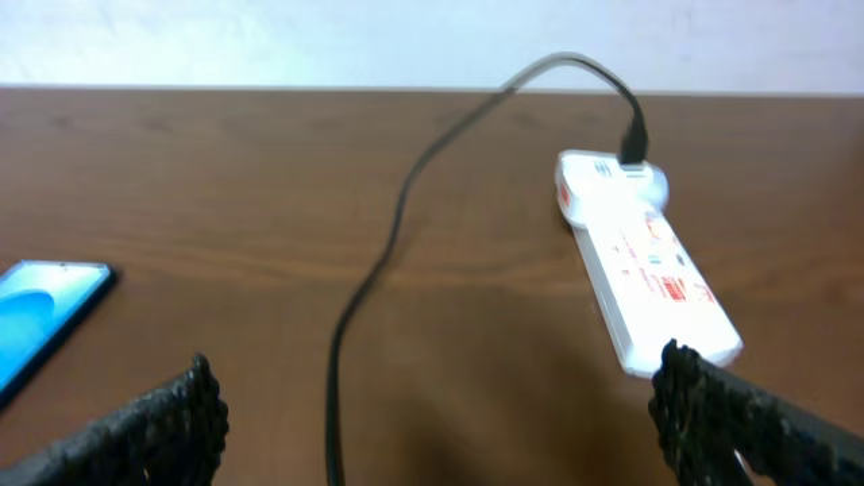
Operator: fingertips to the phone @ column 51, row 290, forward component along the tool axis only? In mm, please. Format: JSON
Robot: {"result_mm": 179}
Operator: If the end effector travels 90 mm straight along where it's pointed, does it stop short of the white plug @ column 662, row 308? Format: JSON
Robot: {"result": true}
Operator: How far sideways must you move the gripper to be aligned with the phone @ column 51, row 290? In mm, please. Format: JSON Count right as positive.
Robot: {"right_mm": -256}
Operator: The white plug @ column 662, row 308 is on the left or the right of the end effector? Format: JSON
Robot: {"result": "right"}
